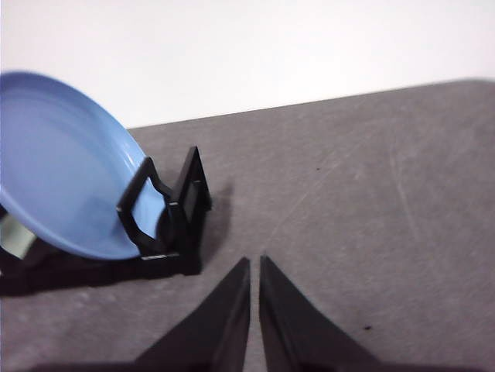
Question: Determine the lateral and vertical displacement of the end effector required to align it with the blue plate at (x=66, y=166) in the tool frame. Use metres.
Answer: left by 0.180 metres, then down by 0.033 metres

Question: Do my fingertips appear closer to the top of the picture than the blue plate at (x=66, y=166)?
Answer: no

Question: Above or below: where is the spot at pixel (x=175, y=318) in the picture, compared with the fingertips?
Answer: below

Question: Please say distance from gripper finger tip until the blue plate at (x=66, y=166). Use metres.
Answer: 0.283 metres

